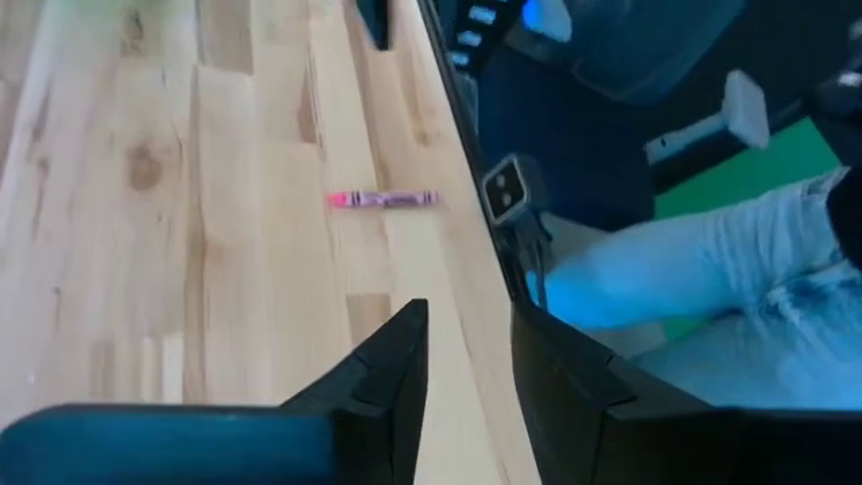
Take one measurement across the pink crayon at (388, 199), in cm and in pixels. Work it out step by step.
True span ~ 9.0 cm
Edge pixels: (327, 199), (437, 199)
Span in the image = 437 - 327 = 110 px
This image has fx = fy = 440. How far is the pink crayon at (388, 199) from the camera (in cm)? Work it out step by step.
Depth = focal length * true span / span in the image = 440 * 9.0 / 110 = 36.0 cm
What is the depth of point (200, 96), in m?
0.31
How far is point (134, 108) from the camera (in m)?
0.29
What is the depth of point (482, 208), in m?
0.39
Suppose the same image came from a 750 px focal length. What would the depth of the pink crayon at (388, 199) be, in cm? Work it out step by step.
Depth = focal length * true span / span in the image = 750 * 9.0 / 110 = 61.4 cm
